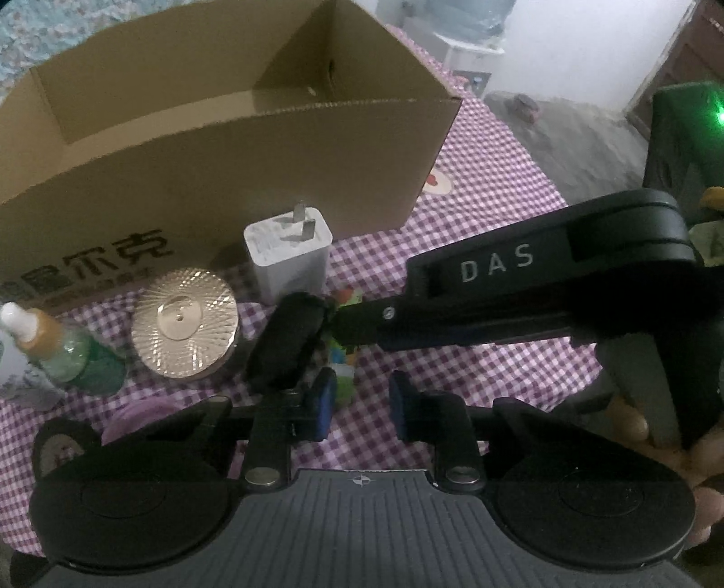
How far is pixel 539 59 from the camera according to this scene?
1.111m

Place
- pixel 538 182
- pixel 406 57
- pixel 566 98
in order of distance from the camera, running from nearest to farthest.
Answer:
pixel 406 57 → pixel 538 182 → pixel 566 98

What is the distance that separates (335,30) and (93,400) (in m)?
0.341

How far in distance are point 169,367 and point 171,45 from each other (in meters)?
0.273

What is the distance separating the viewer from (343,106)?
4.77 inches

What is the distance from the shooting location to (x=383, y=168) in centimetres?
16.7

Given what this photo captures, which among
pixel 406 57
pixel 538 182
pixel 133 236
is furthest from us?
pixel 538 182

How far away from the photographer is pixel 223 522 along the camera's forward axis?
0.046 m

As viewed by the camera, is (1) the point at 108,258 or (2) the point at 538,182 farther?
(2) the point at 538,182

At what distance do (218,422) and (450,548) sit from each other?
68mm

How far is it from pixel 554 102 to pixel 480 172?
5.808ft

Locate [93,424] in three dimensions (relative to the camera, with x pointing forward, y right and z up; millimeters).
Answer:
(142, -158, -73)

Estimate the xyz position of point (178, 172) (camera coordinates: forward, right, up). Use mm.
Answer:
(120, -77, 53)

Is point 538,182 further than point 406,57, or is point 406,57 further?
point 538,182

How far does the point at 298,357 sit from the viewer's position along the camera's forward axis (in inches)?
6.81

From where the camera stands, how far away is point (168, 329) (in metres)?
0.137

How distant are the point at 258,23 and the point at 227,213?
211 mm

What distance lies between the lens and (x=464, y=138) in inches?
11.86

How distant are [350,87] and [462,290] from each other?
0.768 feet

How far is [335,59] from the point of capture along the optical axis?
0.832 feet

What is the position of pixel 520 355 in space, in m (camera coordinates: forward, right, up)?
(0.208, 0.104, -0.037)

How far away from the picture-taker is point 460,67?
80.0 centimetres
